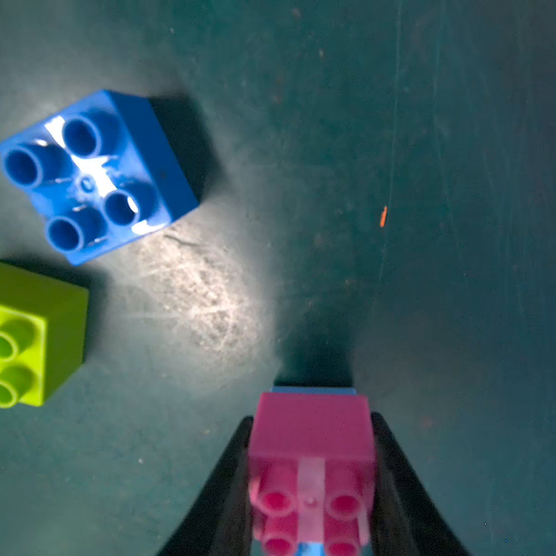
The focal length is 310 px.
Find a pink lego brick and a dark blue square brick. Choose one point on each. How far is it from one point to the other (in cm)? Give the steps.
Pink lego brick: at (312, 448), depth ≈ 7.5 cm
Dark blue square brick: at (93, 165), depth ≈ 7.6 cm
Difference across the image ≈ 8.3 cm
Depth difference = 7.6 − 7.5 = 0.1 cm
Distance = √(difference across the image² + depth difference²) = √(8.3² + 0.1²) = 8.3 cm
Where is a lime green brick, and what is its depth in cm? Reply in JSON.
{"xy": [3, 323], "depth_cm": 8.8}
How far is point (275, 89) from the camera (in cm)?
8.8
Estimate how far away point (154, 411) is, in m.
0.12
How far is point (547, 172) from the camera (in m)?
0.09
